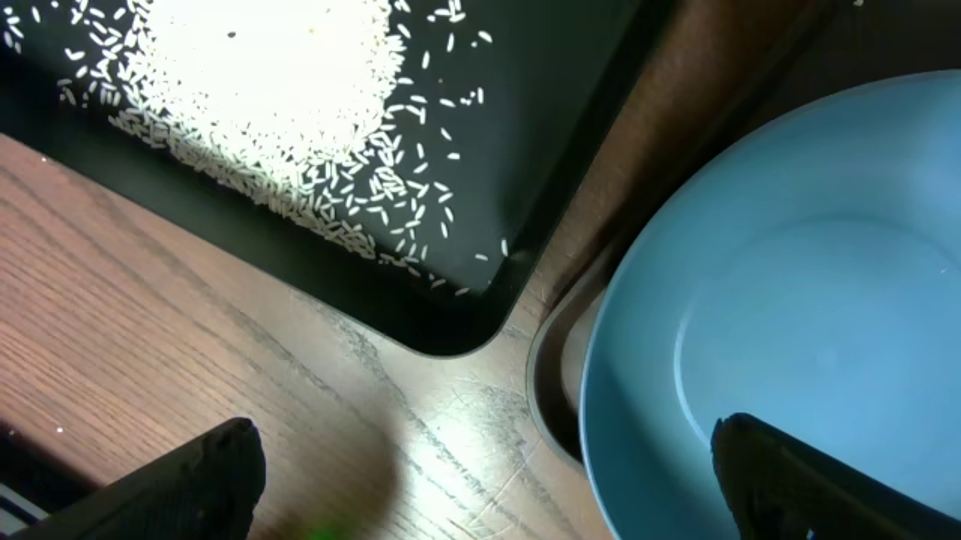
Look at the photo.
- end effector tip to the black tray seen at x=559, y=66 distance: 146 mm
